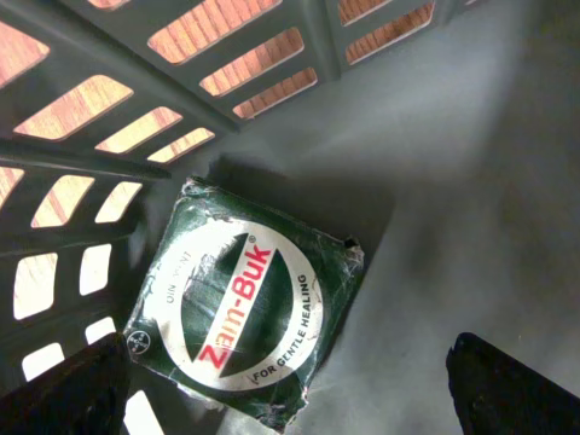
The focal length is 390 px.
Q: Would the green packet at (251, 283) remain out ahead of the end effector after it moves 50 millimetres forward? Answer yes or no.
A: no
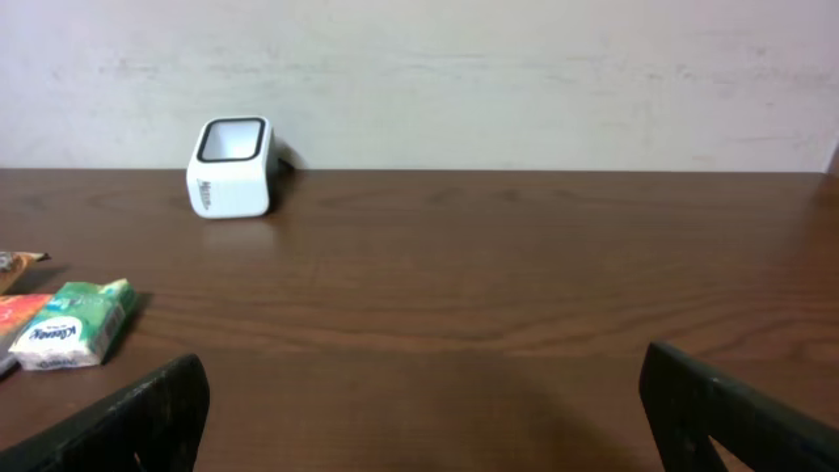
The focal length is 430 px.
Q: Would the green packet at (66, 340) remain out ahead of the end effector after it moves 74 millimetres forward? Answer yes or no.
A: yes
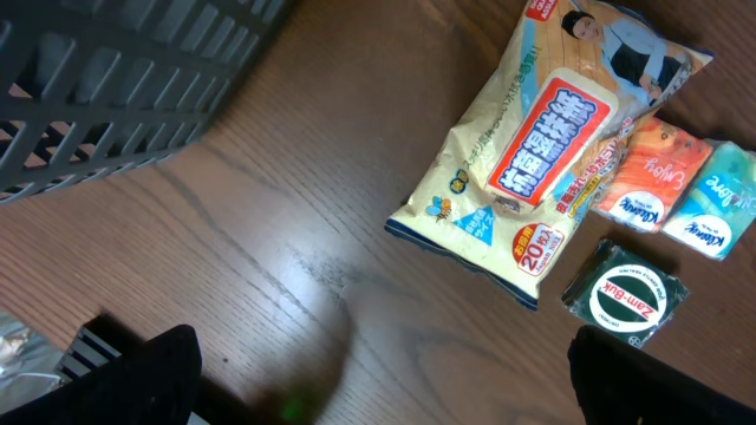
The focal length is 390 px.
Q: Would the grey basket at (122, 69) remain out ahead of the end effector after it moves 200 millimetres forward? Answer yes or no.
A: no
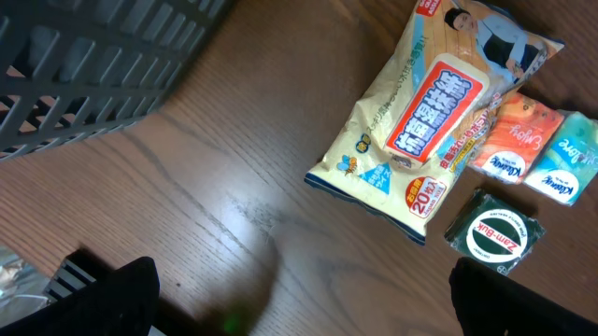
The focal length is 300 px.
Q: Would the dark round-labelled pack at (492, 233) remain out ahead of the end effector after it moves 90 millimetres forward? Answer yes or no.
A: yes
